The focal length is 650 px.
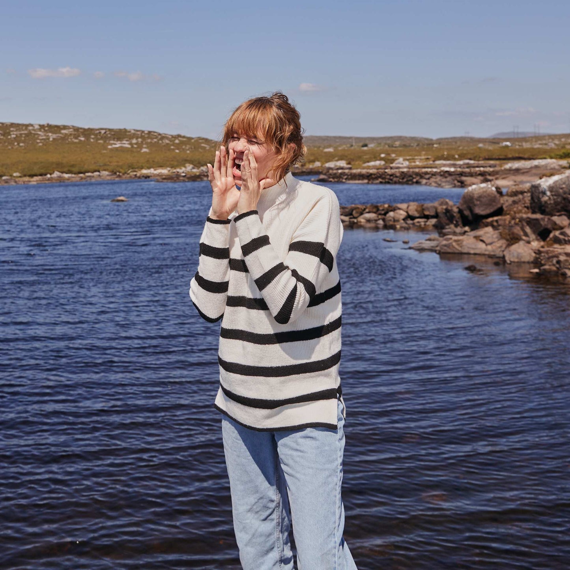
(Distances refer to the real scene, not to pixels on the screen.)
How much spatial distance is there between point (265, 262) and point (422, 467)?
5190mm

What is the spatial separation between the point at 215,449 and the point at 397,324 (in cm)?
768

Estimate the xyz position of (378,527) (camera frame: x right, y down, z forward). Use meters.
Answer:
(0.87, 2.25, 6.03)

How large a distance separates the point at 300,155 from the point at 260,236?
1.72 feet

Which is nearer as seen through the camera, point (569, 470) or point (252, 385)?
point (252, 385)

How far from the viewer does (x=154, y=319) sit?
15.6m

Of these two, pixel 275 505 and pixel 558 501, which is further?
pixel 558 501

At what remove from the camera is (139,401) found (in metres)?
9.65

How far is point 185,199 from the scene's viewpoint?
67.6 meters

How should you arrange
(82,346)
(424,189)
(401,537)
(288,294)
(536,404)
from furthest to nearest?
(424,189) > (82,346) > (536,404) > (401,537) > (288,294)

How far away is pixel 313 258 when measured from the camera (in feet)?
9.41

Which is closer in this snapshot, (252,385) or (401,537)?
(252,385)

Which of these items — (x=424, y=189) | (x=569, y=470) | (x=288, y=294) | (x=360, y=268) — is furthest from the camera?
(x=424, y=189)

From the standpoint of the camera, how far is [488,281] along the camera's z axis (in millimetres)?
20141

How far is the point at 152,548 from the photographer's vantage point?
18.9 ft

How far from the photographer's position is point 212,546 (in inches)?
228

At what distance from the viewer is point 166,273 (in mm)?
23062

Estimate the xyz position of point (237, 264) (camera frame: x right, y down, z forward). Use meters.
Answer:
(-0.22, -0.10, 3.05)

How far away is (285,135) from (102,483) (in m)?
5.30

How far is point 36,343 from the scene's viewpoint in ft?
43.4

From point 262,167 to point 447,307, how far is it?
1426 centimetres

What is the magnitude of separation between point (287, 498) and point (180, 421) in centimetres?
569

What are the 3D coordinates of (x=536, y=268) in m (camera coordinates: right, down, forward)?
(8.45, -0.54, 21.84)
